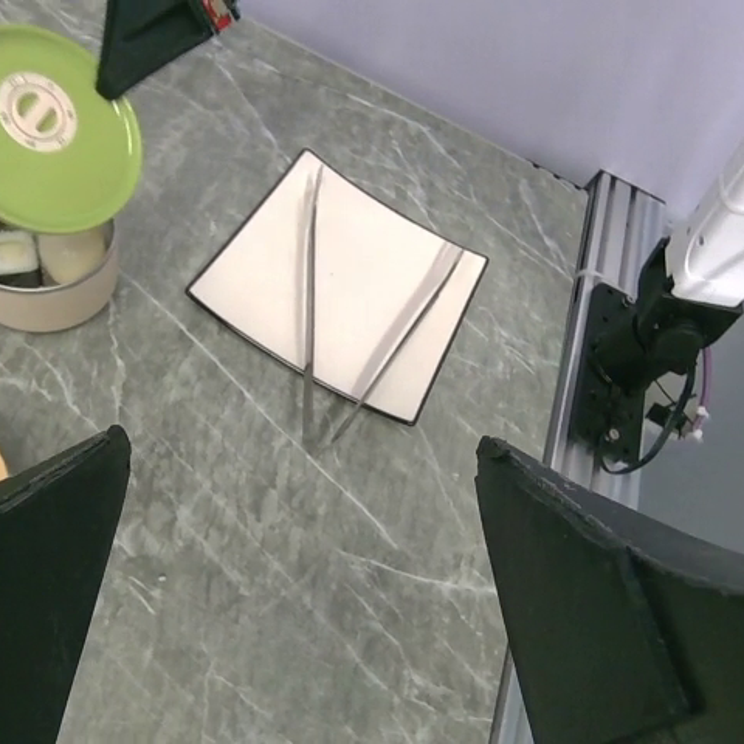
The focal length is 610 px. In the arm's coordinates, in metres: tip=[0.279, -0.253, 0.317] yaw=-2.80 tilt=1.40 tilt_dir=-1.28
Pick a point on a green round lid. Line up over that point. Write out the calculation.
Green round lid: at (33, 143)
Where the gripper would land: (203, 614)
Gap right in the image ≈ -0.135 m
Gap up in the image ≈ 0.226 m
Image right, in the arm's axes = (cos(yaw), sin(yaw)) = (cos(-2.80), sin(-2.80)) = (-0.942, -0.335)
Image up, in the arm's axes = (-sin(yaw), cos(yaw)) = (0.335, -0.942)
Move = gap right × image right + gap up × image up = -0.135 × (-0.942, -0.335) + 0.226 × (0.335, -0.942) = (0.203, -0.168) m
Goal = tip + move = (0.279, -0.253) + (0.203, -0.168) = (0.482, -0.421) m
Distance to move = √(0.203² + (-0.168)²) = 0.264 m
Already lined up (within 0.02 m)? 0.264 ≥ 0.02, so no
